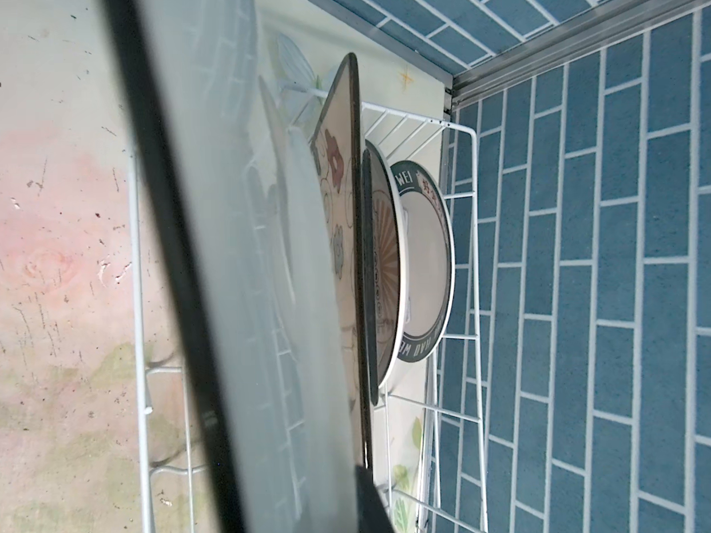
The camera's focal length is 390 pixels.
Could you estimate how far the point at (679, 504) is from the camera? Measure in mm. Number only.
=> 388
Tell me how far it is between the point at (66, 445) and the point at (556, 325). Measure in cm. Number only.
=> 51.6
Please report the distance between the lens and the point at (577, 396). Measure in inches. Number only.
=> 18.3
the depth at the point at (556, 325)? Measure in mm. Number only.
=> 494
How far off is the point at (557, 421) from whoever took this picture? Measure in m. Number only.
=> 0.478
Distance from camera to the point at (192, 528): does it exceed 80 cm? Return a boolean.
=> false
